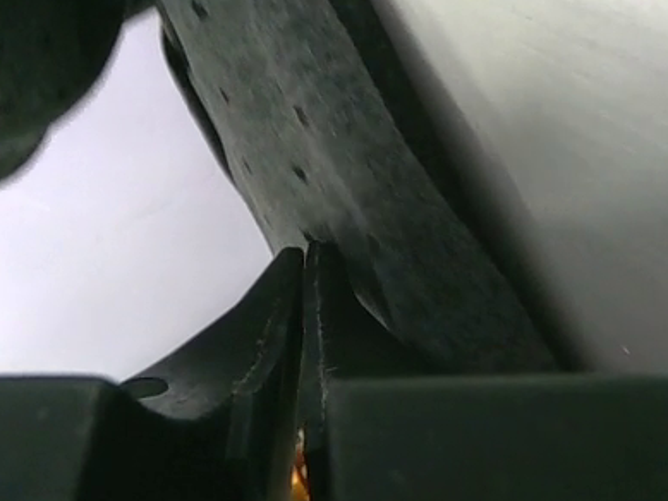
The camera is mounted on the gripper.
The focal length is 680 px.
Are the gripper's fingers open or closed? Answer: The fingertips look closed or very nearly closed.
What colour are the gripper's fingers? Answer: They are very dark, close to black.
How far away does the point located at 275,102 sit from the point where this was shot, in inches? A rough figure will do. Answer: Roughly 5 inches
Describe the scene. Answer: A close-up from a gripper camera shows two dark gripper fingers coming together at the bottom. Behind them, a dark grey band with small dark holes or marks runs diagonally across the view. There are pale, plain areas on either side, and a dark rounded shape at the top left.
